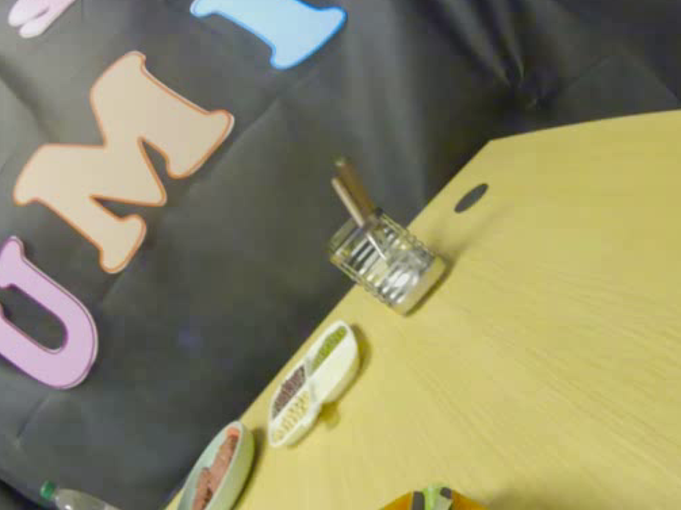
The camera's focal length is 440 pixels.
camera-to-point at x=467, y=167 distance: 754 mm
narrow divided tray (x, y): x=314, y=383
farther object (the point at x=401, y=213 | the point at x=385, y=328): The point at x=401, y=213
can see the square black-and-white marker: No
